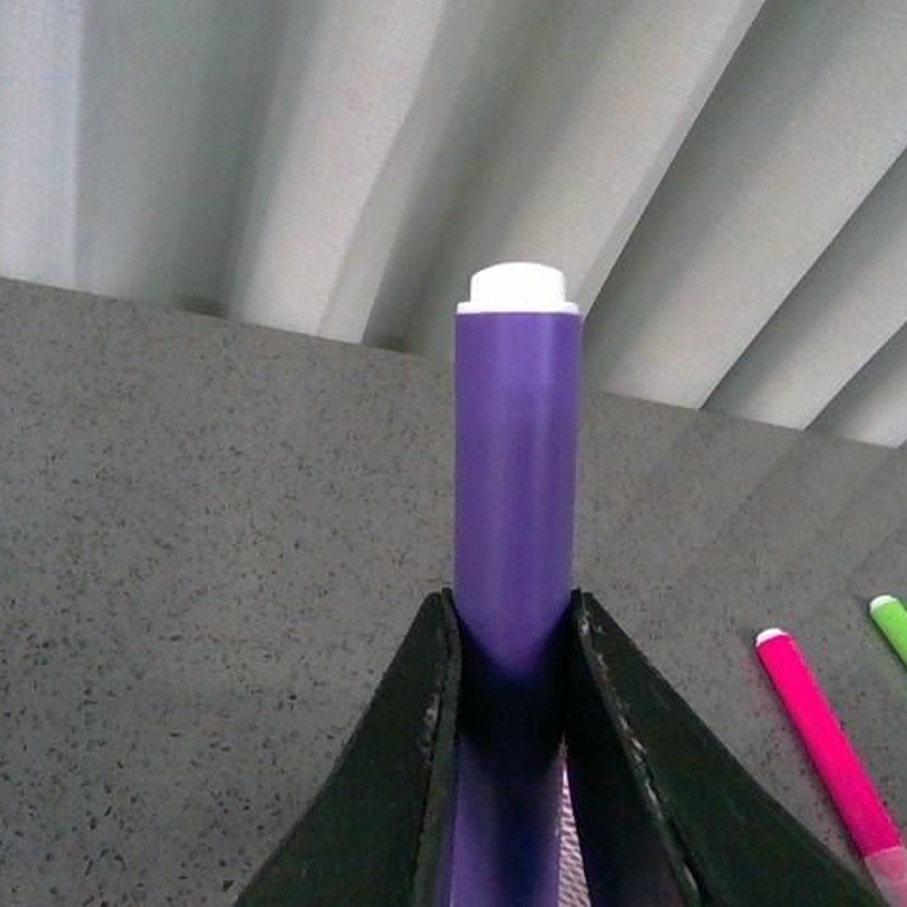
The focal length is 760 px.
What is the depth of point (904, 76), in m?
0.366
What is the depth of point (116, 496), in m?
0.286
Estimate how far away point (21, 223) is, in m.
0.342
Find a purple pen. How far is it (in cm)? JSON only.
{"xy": [516, 329], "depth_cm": 8.3}
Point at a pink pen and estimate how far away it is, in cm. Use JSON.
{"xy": [870, 822], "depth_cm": 28.8}
